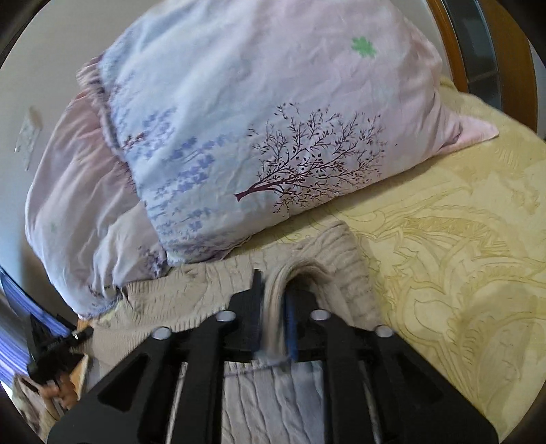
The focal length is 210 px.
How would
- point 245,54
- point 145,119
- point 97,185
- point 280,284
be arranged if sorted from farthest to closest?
point 97,185
point 145,119
point 245,54
point 280,284

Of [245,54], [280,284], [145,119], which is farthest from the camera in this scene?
[145,119]

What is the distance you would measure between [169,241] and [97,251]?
0.187 meters

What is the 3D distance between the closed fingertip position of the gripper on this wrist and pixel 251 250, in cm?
10.0

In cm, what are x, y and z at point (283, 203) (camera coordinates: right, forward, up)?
(0.9, 19.2, 1.7)

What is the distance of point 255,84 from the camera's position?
0.468 feet

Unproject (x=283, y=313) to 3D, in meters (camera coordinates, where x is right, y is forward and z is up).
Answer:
(0.005, 0.094, -0.043)

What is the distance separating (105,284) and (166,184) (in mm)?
266

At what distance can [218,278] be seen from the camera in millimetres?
216

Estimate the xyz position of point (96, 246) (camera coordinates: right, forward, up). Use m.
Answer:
(-0.305, 0.267, -0.043)

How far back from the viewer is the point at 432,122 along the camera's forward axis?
0.146 metres

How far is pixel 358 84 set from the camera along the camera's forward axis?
5.19 inches

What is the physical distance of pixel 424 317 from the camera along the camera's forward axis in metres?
0.102

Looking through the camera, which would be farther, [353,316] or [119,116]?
[119,116]

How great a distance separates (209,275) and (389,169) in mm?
219

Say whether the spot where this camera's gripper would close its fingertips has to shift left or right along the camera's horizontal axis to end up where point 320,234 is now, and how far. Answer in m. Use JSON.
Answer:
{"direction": "right", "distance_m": 0.035}

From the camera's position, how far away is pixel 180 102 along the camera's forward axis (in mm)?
160

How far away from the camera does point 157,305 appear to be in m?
0.253

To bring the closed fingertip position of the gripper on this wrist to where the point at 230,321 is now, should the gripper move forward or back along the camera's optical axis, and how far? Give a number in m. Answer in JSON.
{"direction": "back", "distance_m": 0.054}

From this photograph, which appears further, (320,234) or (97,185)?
(97,185)

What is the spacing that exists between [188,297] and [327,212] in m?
0.187

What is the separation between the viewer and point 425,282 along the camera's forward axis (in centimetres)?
11.7

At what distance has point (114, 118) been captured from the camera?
0.200 m

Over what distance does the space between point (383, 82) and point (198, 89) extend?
0.518ft

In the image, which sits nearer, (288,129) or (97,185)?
(288,129)

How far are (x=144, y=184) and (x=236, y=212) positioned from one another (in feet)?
0.404

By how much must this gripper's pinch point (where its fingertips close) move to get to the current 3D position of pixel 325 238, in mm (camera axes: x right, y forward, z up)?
(38, 24, 24)
